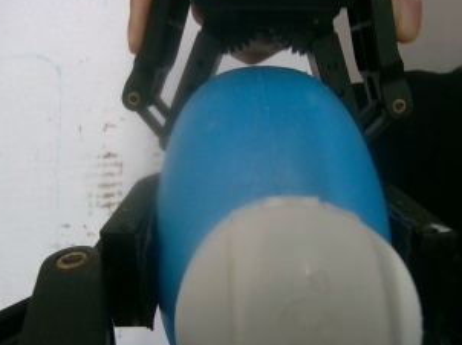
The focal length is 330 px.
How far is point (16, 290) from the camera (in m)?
0.378
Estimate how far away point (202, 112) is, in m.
0.087
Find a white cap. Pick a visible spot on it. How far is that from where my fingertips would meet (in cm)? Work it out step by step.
Where the fingertips would meet: pixel (255, 194), depth ≈ 11.4 cm
White cap: pixel (297, 290), depth ≈ 5.5 cm
Ahead = object depth - fingertip depth = 5.5 - 11.4 = -5.9 cm
Right of the fingertips ≈ 0.2 cm
Down from the fingertips ≈ 1.2 cm
Total distance = sqrt(ahead^2 + right^2 + down^2) = sqrt((-5.9)^2 + 0.2^2 + 1.2^2) = 6.0 cm
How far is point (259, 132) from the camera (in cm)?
7.8
